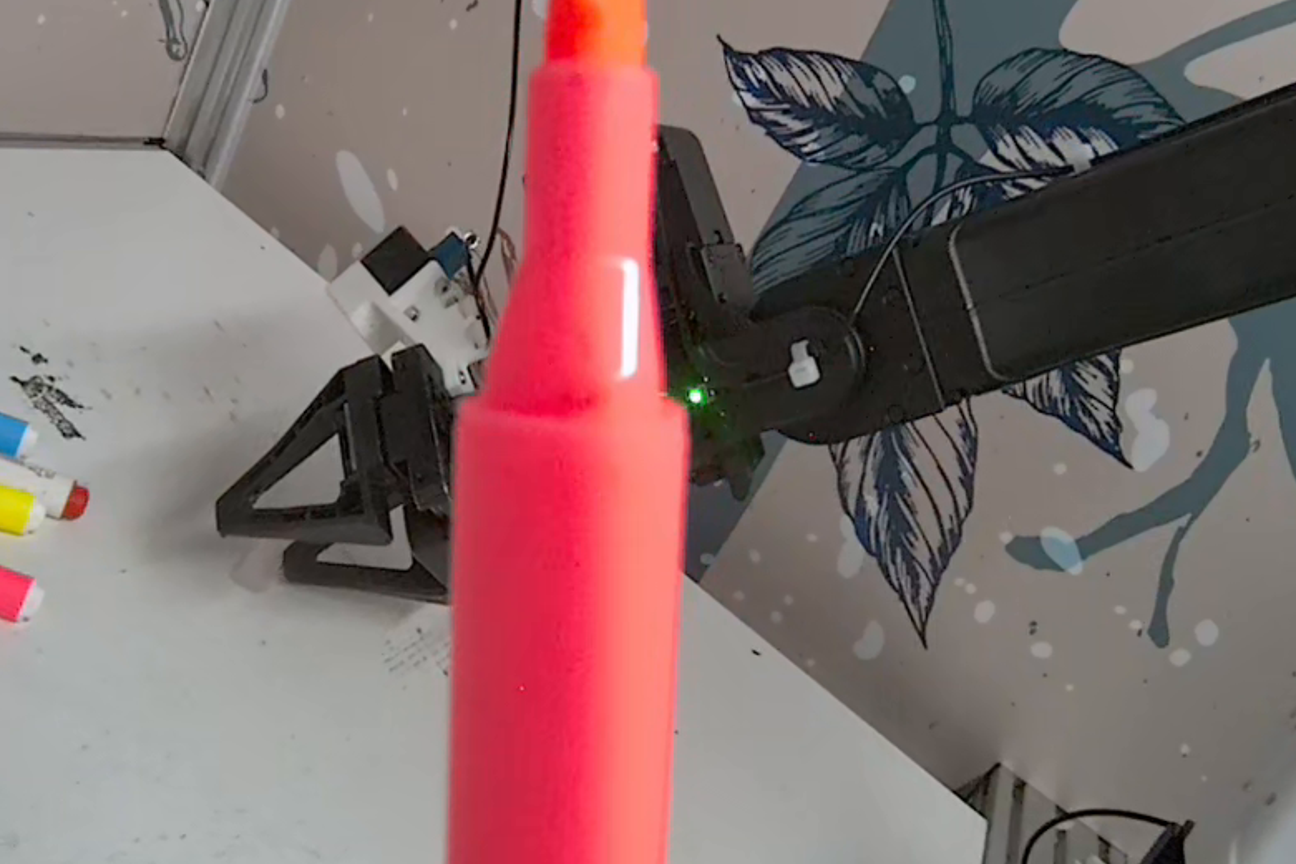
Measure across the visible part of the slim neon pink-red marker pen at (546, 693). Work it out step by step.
Physical span: about 1.4 cm
Edge pixels: (451, 690), (673, 697)
Span in pixels = sqrt((673 - 451)^2 + (697 - 690)^2) = 222 px
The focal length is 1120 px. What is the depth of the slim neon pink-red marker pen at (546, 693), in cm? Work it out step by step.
Depth = focal length * physical span / span in pixels = 1120 * 1.4 / 222 = 7.1 cm
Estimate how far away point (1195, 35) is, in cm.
58.7
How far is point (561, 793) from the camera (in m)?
0.066
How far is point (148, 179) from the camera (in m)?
0.781
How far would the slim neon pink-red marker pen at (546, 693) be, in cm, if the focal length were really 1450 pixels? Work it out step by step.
Depth = focal length * physical span / span in pixels = 1450 * 1.4 / 222 = 9.1 cm
